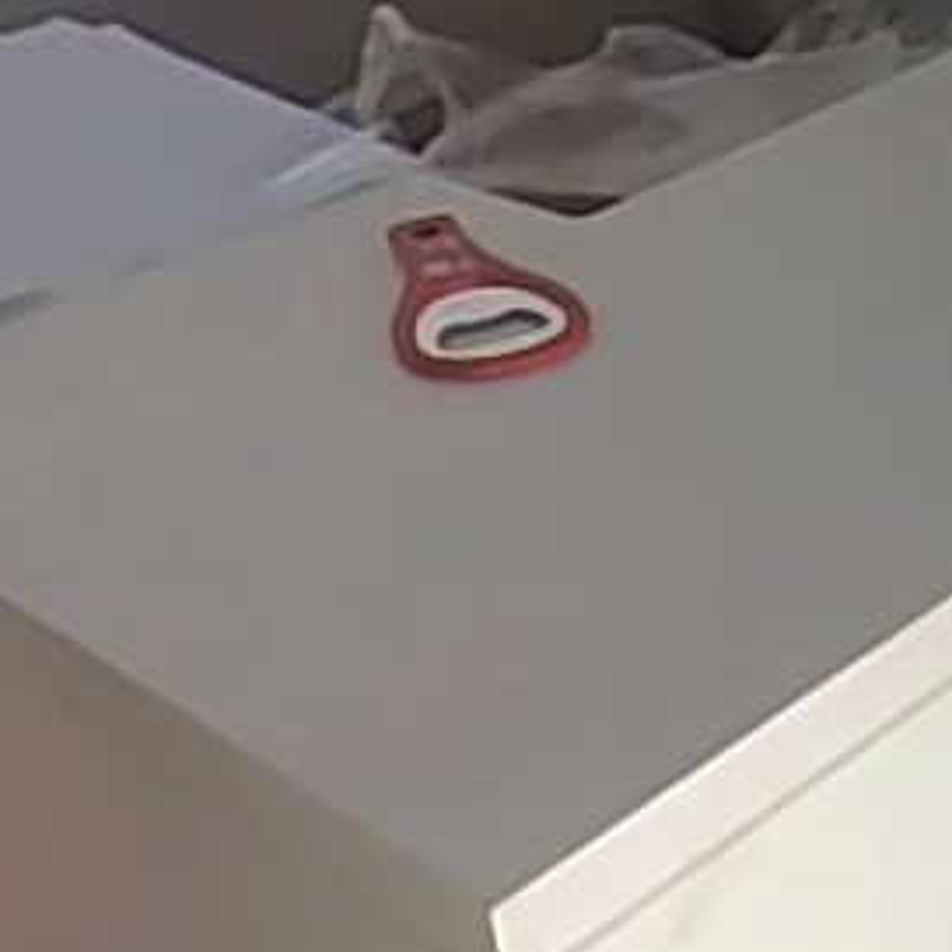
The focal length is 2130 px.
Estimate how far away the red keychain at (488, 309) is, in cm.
52.6
